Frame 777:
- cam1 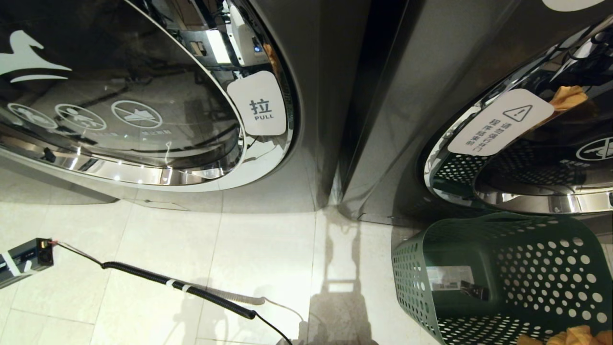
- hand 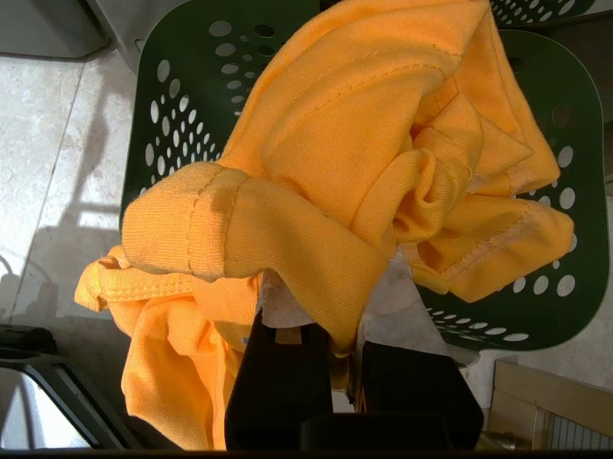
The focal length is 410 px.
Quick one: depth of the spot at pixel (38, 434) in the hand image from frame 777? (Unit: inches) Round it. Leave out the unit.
13
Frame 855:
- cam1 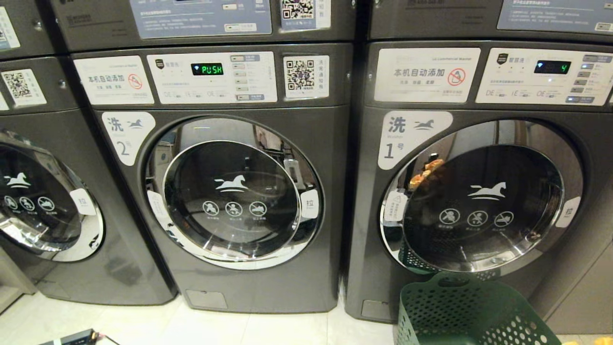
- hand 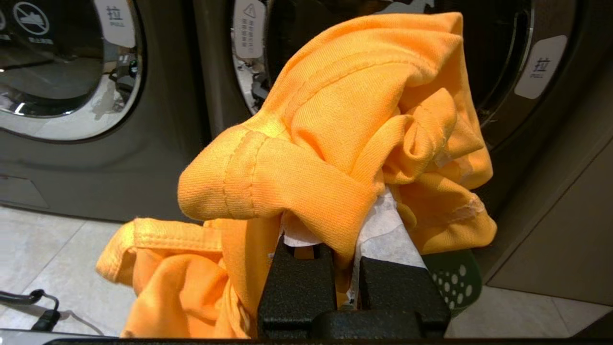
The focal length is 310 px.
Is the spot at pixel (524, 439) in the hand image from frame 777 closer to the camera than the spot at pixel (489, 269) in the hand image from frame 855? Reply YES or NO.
YES
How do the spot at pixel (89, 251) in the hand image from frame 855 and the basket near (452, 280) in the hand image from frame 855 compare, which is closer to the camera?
basket near (452, 280) in the hand image from frame 855
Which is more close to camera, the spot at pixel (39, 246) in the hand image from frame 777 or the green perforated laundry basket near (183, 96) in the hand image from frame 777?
green perforated laundry basket near (183, 96) in the hand image from frame 777
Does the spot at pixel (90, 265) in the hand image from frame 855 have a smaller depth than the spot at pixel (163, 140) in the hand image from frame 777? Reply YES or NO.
NO
